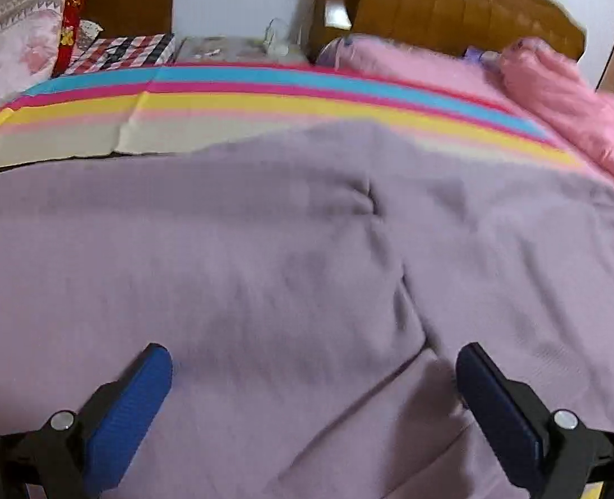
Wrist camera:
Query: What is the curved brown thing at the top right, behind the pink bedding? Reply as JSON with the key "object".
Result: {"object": "headboard"}
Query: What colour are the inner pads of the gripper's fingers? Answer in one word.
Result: Blue
Query: Is the camera more than 10 cm away from point column 220, row 86?
Result: Yes.
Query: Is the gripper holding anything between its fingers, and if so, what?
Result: No, it's holding nothing.
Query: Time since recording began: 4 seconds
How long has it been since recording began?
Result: It has been 4 seconds since recording began.
